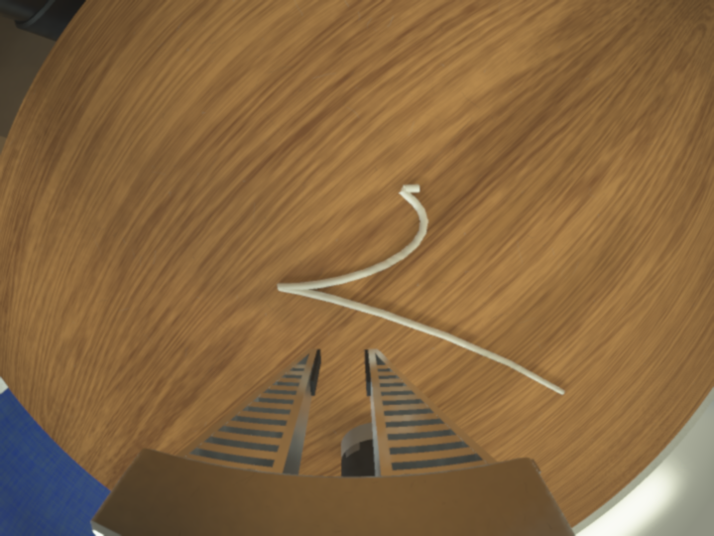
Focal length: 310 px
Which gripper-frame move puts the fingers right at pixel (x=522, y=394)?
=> 124 mm to the right, 56 mm down and 29 mm forward.
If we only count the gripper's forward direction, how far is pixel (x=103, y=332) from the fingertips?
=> 16 mm.
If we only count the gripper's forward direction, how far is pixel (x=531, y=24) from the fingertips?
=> 16 mm.
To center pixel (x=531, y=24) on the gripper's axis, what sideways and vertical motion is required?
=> 108 mm to the right and 184 mm up.
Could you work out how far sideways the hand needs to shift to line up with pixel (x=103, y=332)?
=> 167 mm to the left.
